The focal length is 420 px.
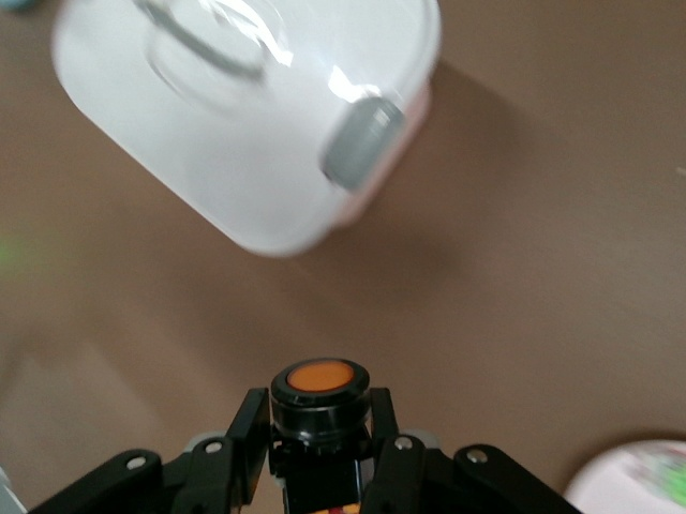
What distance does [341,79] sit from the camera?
291 mm

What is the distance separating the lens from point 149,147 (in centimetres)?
35.3

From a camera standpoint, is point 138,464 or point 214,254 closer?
point 138,464

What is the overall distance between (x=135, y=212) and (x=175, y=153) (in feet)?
0.832

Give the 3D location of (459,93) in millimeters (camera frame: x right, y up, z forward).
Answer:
(113, 163, 408)

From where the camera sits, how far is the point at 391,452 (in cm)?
11.2

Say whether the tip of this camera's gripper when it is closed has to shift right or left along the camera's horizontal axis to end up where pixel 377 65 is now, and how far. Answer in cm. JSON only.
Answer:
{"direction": "right", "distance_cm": 3.3}

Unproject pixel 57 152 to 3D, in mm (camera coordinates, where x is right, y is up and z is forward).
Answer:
(-421, 155, 600)

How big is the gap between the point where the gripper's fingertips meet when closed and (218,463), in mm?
61

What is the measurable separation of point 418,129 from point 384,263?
14.3 cm

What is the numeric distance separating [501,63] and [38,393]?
783mm

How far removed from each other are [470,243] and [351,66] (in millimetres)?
209

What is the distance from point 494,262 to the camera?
40.4 centimetres

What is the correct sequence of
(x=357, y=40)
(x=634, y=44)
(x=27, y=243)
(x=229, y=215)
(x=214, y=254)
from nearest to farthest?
(x=357, y=40)
(x=229, y=215)
(x=634, y=44)
(x=214, y=254)
(x=27, y=243)

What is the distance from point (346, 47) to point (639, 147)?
0.271 m

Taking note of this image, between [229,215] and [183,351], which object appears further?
[183,351]

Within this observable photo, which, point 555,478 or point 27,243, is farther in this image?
point 27,243

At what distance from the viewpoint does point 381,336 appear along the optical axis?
44.7 centimetres

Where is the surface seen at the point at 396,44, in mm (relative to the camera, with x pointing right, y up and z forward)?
(34, 144, 276)

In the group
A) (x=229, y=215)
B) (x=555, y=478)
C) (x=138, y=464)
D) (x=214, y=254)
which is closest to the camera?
(x=138, y=464)

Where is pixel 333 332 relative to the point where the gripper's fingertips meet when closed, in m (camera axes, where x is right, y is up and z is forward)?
(-0.002, -0.023, 0.302)

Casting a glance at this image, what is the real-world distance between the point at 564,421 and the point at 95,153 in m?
0.658

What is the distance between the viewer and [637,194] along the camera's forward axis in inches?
14.23

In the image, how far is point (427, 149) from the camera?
421mm

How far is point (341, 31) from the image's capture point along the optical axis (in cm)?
28.9

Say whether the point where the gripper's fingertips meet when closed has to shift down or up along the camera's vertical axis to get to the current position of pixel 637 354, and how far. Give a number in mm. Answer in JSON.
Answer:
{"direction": "down", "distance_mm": 26}

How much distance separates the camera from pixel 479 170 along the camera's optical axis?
15.95 inches
